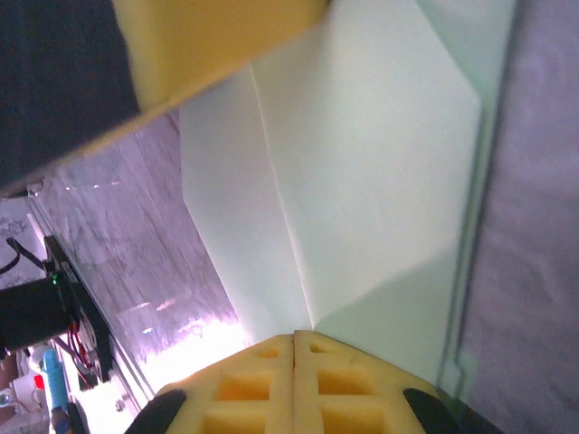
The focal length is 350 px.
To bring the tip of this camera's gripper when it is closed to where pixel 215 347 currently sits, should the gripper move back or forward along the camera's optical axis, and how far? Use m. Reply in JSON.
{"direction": "forward", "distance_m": 0.047}

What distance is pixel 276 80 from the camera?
0.083 meters

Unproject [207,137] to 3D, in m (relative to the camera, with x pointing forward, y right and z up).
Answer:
(0.111, -0.026, 0.025)

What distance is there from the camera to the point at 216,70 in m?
0.054

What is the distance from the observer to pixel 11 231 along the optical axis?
0.580 meters

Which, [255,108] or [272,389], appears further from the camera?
[255,108]

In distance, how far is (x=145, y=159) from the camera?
6.04 inches

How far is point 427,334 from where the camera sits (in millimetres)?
67

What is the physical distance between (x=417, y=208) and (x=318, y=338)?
4.2 cm

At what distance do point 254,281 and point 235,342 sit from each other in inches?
1.27

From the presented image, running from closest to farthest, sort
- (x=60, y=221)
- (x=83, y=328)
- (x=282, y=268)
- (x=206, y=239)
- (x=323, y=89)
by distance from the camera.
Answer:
1. (x=323, y=89)
2. (x=282, y=268)
3. (x=206, y=239)
4. (x=83, y=328)
5. (x=60, y=221)

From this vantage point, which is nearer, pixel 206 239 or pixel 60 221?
pixel 206 239

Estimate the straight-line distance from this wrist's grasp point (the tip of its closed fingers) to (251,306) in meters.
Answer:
0.025

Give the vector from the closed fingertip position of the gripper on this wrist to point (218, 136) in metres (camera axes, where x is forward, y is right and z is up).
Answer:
(0.013, -0.023, 0.060)

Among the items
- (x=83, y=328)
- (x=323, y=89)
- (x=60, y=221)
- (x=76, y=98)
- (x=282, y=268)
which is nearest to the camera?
(x=76, y=98)

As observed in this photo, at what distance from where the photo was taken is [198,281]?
0.458 ft

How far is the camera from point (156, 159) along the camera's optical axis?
5.68 inches

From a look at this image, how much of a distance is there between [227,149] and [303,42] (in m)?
0.041

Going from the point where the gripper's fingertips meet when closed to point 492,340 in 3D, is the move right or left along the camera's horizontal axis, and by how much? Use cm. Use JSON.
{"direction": "right", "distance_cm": 3.2}

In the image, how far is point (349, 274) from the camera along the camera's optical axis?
0.078 metres

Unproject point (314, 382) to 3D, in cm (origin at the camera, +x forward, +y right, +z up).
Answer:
(6.6, 0.4, -3.1)

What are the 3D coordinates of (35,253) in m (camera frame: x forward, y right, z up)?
(0.571, -0.416, -0.059)

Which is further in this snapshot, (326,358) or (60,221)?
(60,221)

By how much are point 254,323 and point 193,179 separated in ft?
0.176

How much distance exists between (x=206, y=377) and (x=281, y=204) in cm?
4.3

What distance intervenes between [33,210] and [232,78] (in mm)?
581

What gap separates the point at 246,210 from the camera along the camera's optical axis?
104 millimetres
